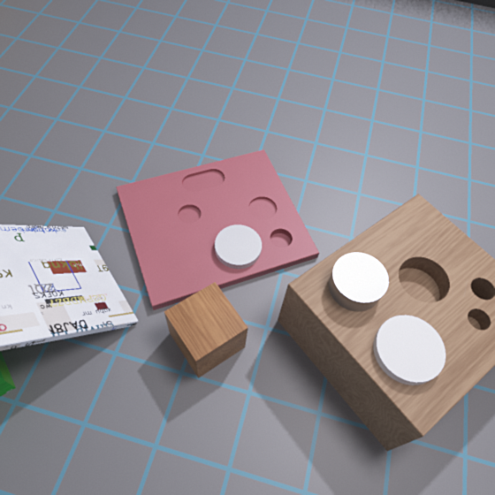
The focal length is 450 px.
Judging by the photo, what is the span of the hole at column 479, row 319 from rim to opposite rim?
Approximately 17mm

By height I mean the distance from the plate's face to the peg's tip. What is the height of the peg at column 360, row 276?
Approximately 17mm

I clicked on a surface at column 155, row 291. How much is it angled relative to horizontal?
Approximately 0°

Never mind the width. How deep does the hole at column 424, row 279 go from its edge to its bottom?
Approximately 19mm

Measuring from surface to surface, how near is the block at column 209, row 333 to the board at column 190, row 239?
Approximately 14mm

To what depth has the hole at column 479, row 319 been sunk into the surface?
Approximately 15mm

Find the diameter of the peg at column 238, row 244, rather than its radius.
Approximately 43mm

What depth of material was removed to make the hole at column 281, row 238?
Approximately 8mm

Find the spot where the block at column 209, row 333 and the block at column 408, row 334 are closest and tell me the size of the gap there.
Approximately 37mm

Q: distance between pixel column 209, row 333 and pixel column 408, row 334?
Approximately 141mm

